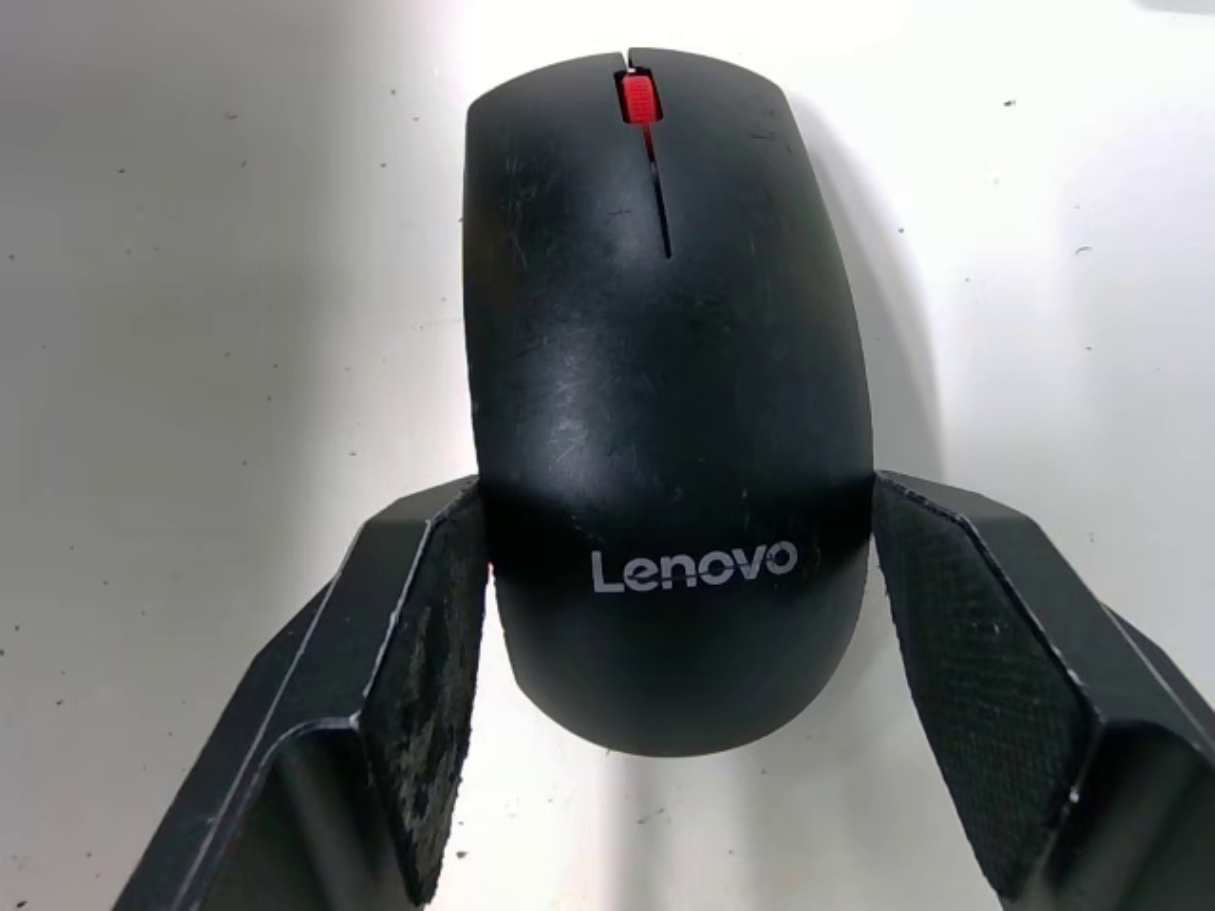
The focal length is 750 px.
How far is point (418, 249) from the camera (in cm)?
13.7
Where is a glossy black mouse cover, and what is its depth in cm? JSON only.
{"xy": [672, 431], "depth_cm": 8.8}
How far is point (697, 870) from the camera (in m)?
0.111
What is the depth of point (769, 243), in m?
0.100
